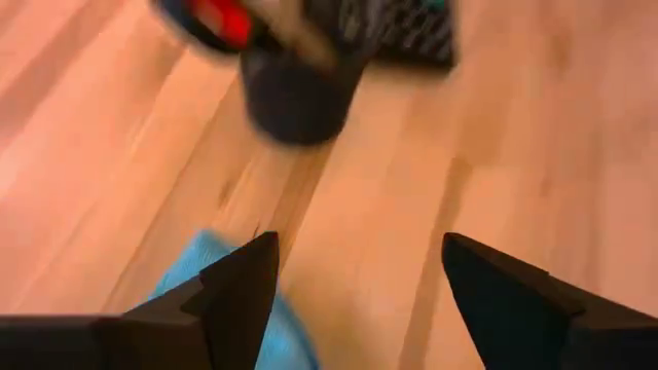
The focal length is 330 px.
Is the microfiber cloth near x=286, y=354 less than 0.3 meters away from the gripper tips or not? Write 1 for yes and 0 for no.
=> 1
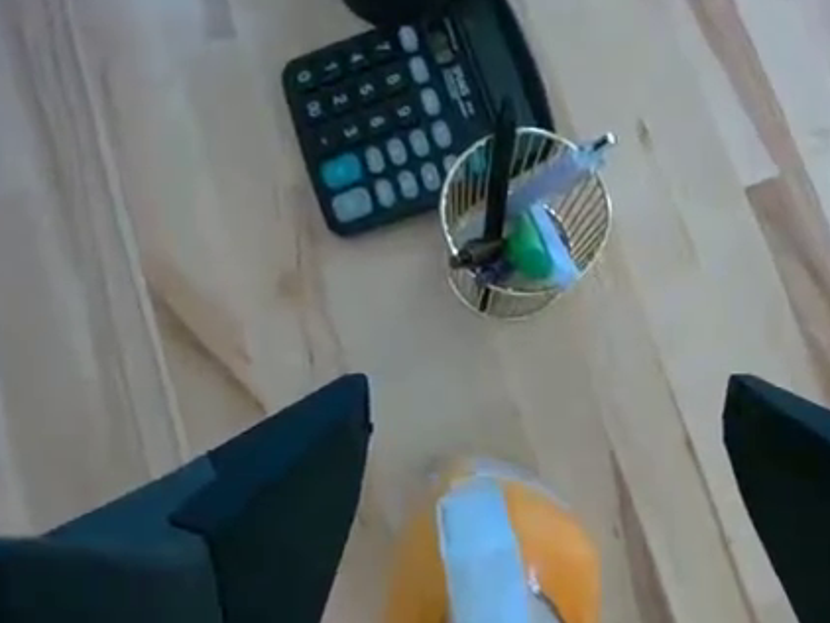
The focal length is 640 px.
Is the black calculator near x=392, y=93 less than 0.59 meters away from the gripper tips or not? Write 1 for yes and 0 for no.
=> 1
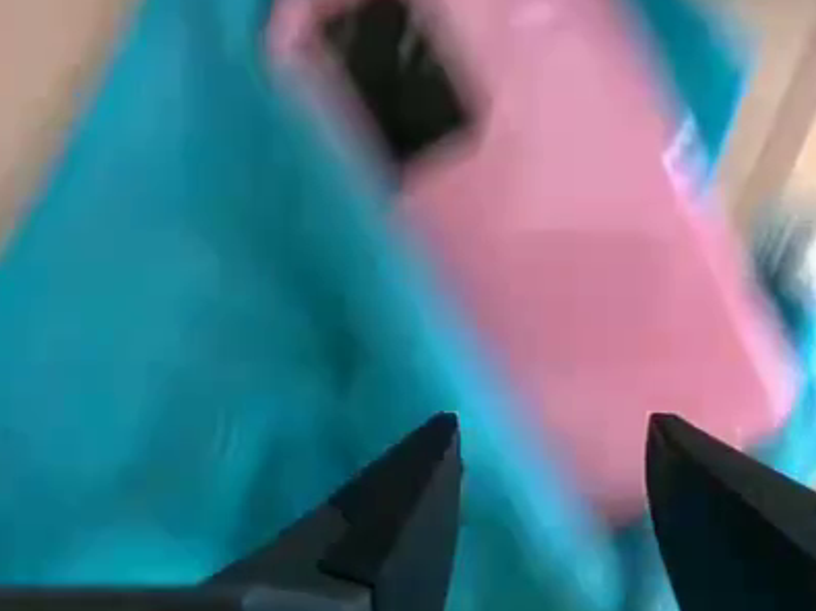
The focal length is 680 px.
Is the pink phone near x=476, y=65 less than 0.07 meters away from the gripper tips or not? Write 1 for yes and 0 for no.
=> 0
